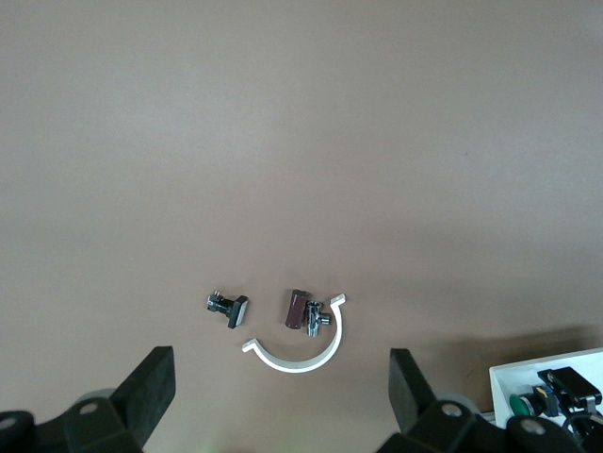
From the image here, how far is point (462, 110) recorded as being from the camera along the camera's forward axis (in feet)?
1.89

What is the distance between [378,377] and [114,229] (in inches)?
20.92

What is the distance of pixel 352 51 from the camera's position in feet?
1.86

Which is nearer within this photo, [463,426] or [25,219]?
[463,426]

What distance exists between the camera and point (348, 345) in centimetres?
64.5

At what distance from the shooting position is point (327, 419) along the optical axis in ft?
2.19

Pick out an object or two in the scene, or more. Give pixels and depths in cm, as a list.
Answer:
- table [283, 396]: 66.5 cm

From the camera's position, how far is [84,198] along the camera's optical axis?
618mm

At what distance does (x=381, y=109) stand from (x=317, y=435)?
588 millimetres

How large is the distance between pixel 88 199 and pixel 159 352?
0.58 metres

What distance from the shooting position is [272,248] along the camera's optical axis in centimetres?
62.2

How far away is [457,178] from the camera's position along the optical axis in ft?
1.94

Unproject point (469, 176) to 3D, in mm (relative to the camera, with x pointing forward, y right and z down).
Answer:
(591, 269, -87)

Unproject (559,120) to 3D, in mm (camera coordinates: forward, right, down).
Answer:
(573, 403, -174)

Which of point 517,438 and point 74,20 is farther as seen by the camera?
point 74,20

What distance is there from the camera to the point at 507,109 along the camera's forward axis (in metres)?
0.57

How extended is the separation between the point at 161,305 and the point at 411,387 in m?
0.61

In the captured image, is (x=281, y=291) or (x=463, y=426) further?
(x=281, y=291)
